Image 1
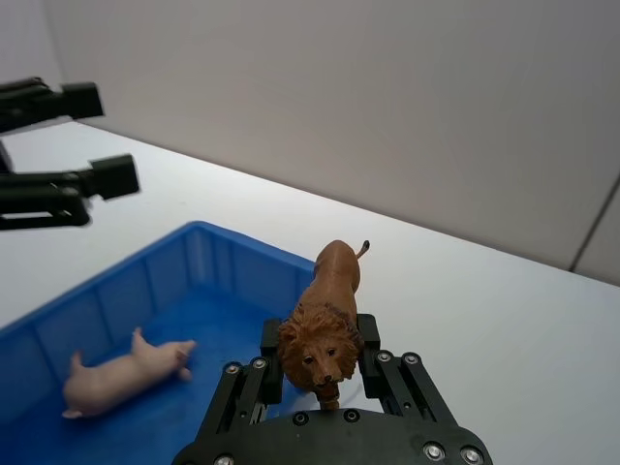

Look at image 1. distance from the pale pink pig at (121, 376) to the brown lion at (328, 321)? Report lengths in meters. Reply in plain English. Best guess: 0.203 meters.
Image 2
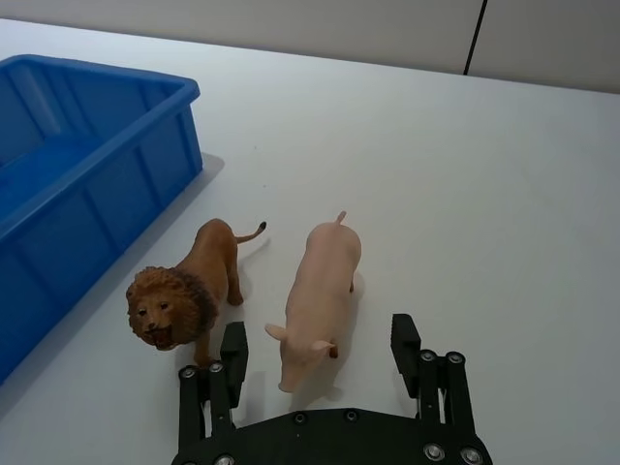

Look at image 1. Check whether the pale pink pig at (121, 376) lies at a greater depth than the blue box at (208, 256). No
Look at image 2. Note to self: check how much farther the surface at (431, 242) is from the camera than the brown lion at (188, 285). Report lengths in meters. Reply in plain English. It's 0.101 meters deeper.
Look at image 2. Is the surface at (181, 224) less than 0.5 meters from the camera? Yes
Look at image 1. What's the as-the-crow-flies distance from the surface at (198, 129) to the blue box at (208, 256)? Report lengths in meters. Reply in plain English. Close to 0.351 meters.
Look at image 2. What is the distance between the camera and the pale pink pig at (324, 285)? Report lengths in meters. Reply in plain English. Maybe 0.183 meters.
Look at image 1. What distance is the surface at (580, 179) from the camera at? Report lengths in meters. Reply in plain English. Estimated at 0.416 meters.
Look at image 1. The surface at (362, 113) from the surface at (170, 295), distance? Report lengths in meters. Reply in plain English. I'd say 0.330 meters.
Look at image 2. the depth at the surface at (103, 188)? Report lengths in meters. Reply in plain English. Estimated at 0.221 meters.
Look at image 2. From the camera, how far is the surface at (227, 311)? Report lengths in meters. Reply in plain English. About 0.226 meters.
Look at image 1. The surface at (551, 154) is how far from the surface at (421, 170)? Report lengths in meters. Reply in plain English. Around 0.144 meters.
